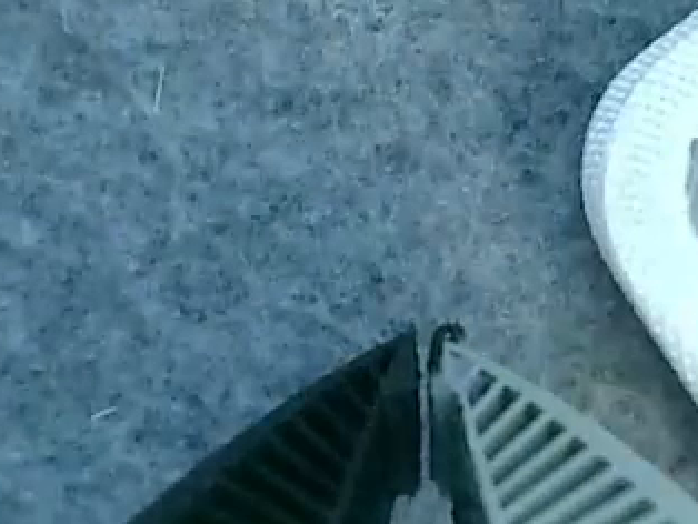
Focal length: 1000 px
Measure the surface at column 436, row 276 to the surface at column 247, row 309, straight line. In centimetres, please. ~3.0 cm
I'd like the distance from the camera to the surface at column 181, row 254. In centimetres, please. ~15.7 cm
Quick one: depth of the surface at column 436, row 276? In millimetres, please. ~157 mm
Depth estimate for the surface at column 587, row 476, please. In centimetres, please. ~10.3 cm
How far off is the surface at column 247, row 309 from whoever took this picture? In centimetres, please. ~15.7 cm
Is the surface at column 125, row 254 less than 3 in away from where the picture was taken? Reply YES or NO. NO
